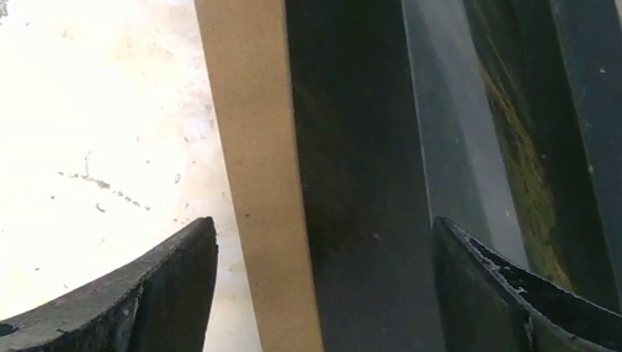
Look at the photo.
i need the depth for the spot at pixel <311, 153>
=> The spot at pixel <311, 153> sits about 6.8 inches away.
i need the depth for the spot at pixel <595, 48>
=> The spot at pixel <595, 48> sits about 6.8 inches away.
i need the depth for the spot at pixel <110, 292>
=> The spot at pixel <110, 292> sits about 3.8 inches away.
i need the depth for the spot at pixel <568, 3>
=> The spot at pixel <568, 3> sits about 6.8 inches away.
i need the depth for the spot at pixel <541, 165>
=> The spot at pixel <541, 165> sits about 6.9 inches away.
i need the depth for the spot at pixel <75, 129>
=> The spot at pixel <75, 129> sits about 7.0 inches away.
